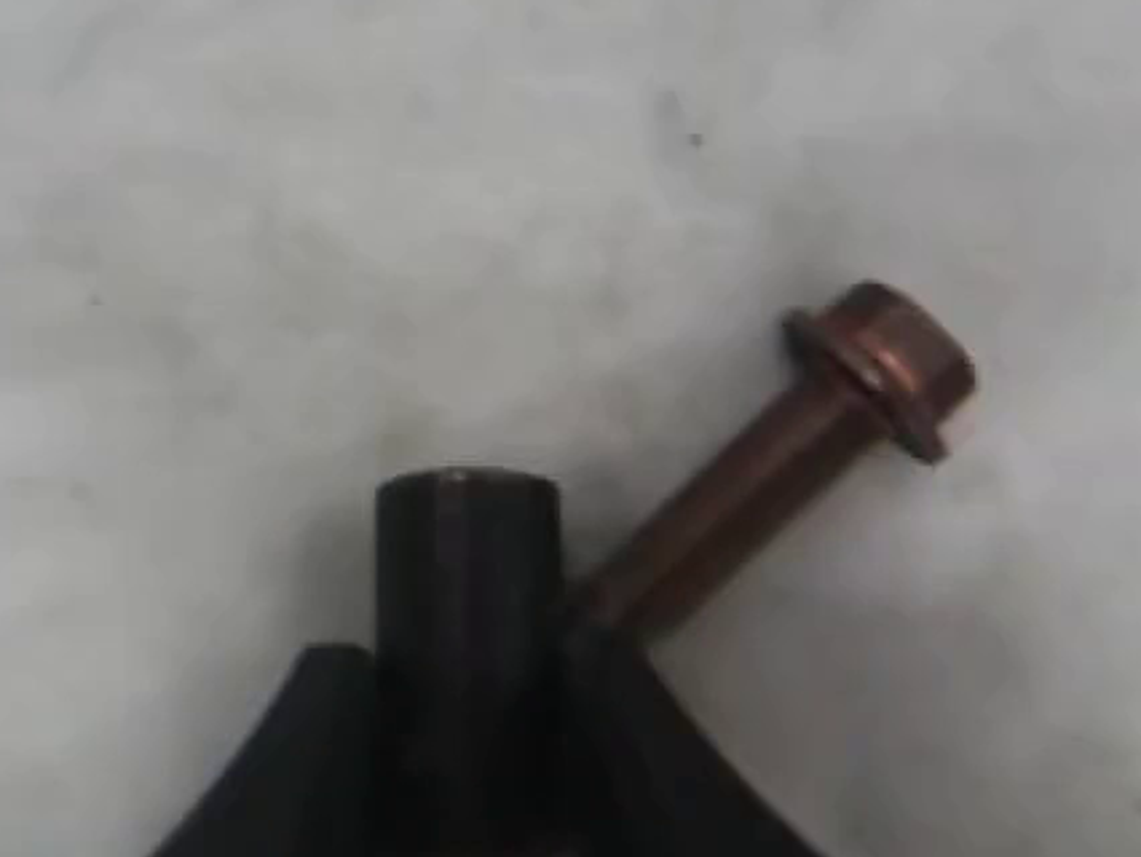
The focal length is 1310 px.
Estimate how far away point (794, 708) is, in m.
0.146
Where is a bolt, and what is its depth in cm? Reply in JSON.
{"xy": [762, 494], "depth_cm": 12.9}
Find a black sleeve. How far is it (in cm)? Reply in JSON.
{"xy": [467, 579], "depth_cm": 11.5}
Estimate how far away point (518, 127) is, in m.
0.134
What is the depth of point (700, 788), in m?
0.089
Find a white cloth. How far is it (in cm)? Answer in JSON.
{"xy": [9, 194], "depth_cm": 12.9}
